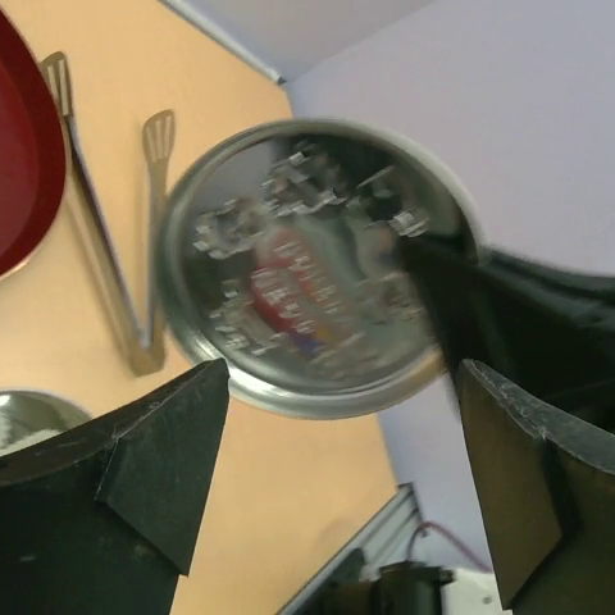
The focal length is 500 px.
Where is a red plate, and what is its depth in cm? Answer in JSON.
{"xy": [7, 146], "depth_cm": 37.1}
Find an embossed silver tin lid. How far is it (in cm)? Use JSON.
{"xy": [279, 278], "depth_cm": 21.4}
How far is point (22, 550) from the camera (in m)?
0.060
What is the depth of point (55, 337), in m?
0.365
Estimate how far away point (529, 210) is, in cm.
73.8
